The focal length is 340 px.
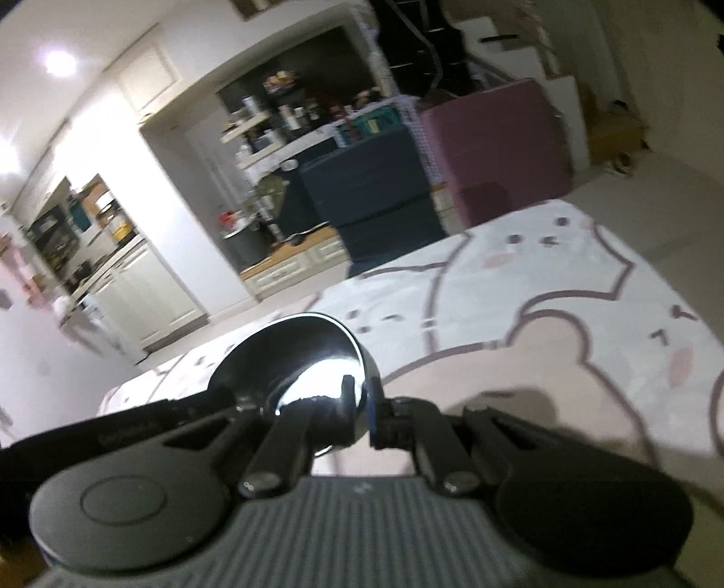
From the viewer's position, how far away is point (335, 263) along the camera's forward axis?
2289 millimetres

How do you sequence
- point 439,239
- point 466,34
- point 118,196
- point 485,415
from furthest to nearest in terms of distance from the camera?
1. point 118,196
2. point 466,34
3. point 439,239
4. point 485,415

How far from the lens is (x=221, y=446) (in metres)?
0.067

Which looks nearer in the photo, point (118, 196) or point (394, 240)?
point (394, 240)

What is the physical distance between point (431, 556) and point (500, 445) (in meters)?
0.036

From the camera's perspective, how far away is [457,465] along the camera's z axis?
0.061 meters

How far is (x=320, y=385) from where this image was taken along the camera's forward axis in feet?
0.634

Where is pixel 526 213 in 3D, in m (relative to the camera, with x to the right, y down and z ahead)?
(0.282, -0.162, 0.516)

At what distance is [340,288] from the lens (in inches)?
23.44

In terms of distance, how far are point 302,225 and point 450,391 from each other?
2012mm

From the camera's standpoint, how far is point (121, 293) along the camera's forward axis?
2.276 metres

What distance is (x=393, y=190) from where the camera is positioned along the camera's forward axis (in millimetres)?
1103

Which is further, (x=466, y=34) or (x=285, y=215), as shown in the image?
(x=285, y=215)

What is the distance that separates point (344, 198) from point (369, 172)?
0.131 meters

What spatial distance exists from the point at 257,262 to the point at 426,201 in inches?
58.82

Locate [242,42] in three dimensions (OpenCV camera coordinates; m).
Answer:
(-0.656, -1.442, 1.322)

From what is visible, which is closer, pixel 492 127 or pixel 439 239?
pixel 439 239

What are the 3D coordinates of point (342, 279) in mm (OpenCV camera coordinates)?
(-126, -176, 2113)

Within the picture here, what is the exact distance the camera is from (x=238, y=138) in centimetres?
187.5

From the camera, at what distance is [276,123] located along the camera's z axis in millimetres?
1815

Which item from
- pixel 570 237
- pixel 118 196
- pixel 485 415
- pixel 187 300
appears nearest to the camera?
pixel 485 415

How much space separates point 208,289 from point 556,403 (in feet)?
8.031

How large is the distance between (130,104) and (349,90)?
1434 millimetres
